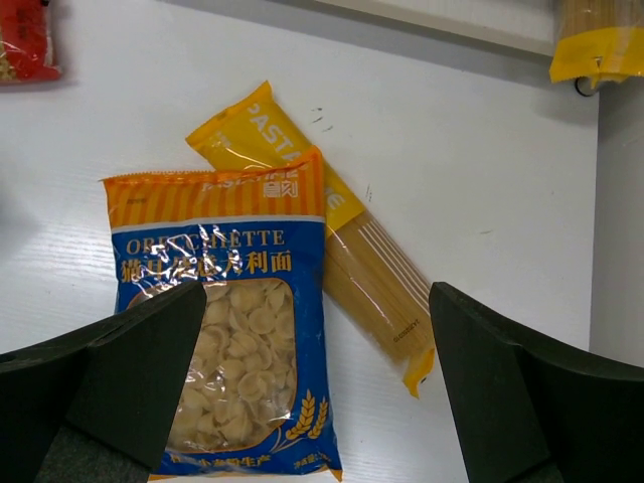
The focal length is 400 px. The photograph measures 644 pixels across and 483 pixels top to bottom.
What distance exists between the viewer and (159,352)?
0.11 metres

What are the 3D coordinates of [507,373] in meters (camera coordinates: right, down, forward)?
(0.038, 0.029, 0.085)

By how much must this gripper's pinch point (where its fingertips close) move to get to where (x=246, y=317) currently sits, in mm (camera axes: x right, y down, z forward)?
(-58, 40, 146)

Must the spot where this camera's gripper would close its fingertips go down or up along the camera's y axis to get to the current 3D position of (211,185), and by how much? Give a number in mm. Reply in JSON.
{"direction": "up", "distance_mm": 62}

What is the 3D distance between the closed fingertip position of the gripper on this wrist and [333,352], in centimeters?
21.5

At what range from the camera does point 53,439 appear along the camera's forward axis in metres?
0.07

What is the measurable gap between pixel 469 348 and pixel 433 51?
1.255ft

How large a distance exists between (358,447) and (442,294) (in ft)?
0.85

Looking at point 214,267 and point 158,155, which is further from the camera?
point 158,155

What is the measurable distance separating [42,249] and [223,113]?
198 mm

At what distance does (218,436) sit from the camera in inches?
11.34

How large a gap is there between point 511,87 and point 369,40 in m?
0.16

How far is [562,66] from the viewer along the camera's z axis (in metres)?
0.34

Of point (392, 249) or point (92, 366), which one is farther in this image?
point (392, 249)

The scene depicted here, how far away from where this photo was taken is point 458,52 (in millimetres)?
412

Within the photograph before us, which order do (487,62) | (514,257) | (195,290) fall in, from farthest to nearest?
(487,62) → (514,257) → (195,290)

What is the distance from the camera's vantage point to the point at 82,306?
33.5 cm

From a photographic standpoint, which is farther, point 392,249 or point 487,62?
point 487,62

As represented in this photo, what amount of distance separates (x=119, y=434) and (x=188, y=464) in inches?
9.51

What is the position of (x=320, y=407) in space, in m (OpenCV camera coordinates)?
(-0.008, 0.128, 0.299)

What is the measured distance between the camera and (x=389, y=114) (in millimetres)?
393

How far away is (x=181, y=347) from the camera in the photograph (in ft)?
0.42

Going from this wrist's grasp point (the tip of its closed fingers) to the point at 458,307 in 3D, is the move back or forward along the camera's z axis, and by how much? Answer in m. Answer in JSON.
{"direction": "back", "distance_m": 0.031}

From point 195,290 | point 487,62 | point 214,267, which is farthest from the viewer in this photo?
point 487,62

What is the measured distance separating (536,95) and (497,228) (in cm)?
15.5

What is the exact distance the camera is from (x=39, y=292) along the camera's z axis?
0.33m

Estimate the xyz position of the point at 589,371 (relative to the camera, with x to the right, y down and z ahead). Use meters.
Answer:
(0.044, 0.023, 0.067)
